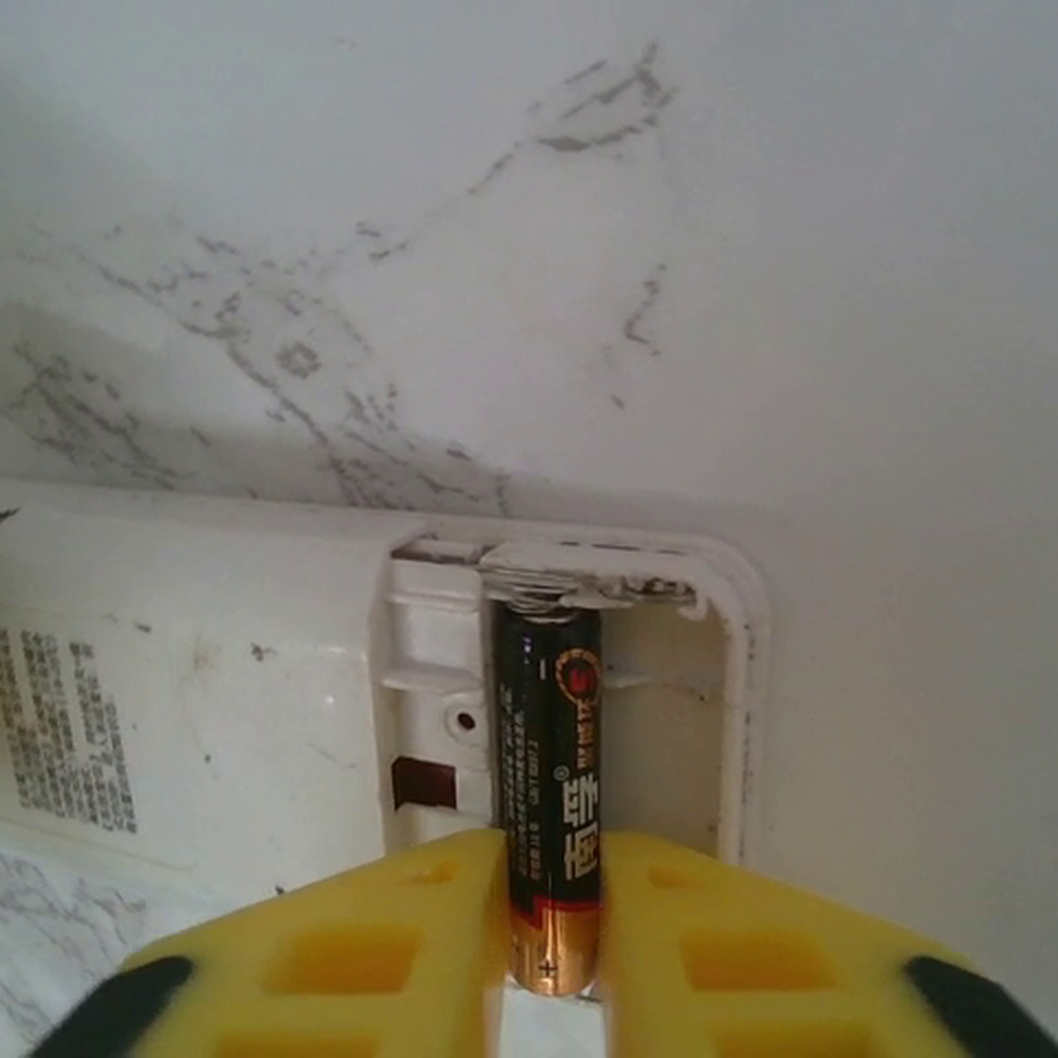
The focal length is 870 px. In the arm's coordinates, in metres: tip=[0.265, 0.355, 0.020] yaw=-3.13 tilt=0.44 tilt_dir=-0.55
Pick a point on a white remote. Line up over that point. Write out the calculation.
White remote: pixel (173, 662)
Where the gripper would land: (551, 871)
Error right in the picture ≈ -0.041 m
Error up in the picture ≈ 0.021 m
Picture right, in the arm's axes = (cos(yaw), sin(yaw)) = (cos(-3.13), sin(-3.13)) = (-1.000, -0.012)
Picture up, in the arm's axes = (-sin(yaw), cos(yaw)) = (0.012, -1.000)
Move = error right * picture right + error up * picture up = -0.041 * (-1.000, -0.012) + 0.021 * (0.012, -1.000) = (0.041, -0.021) m
Target = tip + move = (0.265, 0.355) + (0.041, -0.021) = (0.306, 0.334) m
Length of the move = sqrt(0.041^2 + (-0.021)^2) = 0.046 m
Lined up before moving (within 0.02 m)? 0.046 >= 0.02, so no
